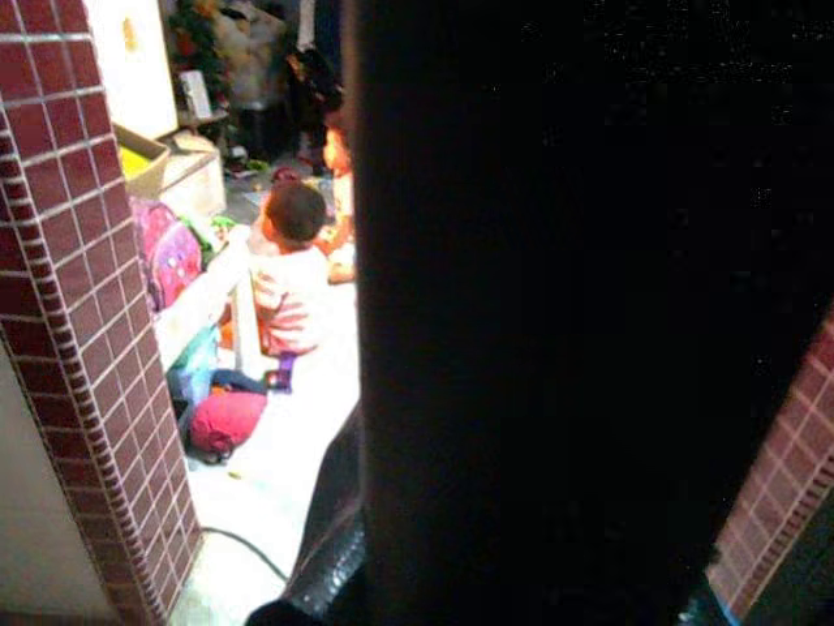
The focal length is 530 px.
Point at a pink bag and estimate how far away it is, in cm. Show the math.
Position in the image: (170, 247)
Edges: (158, 201), (179, 294)
Apparent size = √((179 - 158)² + (294 - 201)²) = 95 px
Real size ≈ 17.3 cm
Distance = focal length · real size / apparent size = 530 · 17.3 / 95 = 96.5 cm
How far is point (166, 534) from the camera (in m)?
0.822
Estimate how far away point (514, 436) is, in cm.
6.6
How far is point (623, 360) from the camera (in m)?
0.061
